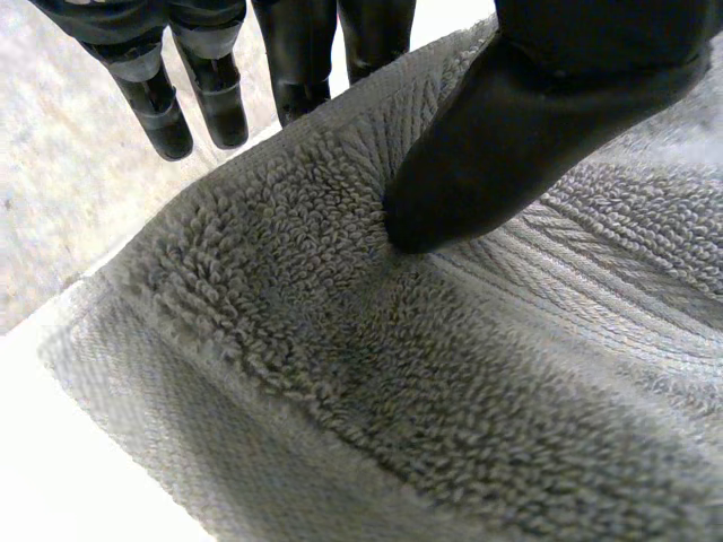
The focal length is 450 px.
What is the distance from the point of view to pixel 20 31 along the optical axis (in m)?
0.434

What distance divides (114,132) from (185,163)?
86 millimetres

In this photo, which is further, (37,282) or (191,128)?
(191,128)

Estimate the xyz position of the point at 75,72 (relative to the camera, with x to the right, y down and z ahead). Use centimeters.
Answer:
(-30.6, -21.5, 46.8)

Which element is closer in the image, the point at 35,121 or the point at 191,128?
the point at 35,121

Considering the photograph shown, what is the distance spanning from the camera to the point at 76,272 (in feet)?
1.627

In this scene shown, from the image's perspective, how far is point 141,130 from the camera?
52.0 centimetres

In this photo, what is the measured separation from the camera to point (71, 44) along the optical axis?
1.517 feet

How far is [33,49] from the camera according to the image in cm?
44.2

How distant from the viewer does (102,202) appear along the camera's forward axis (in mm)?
504

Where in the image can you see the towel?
(340, 374)

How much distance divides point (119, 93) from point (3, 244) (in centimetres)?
20.3

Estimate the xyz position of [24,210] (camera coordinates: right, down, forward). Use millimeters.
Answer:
(-351, -67, 456)

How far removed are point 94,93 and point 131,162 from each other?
3.12 inches

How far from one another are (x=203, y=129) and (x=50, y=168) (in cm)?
17.9

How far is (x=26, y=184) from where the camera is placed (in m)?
0.454

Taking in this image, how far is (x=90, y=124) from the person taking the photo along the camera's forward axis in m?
0.484
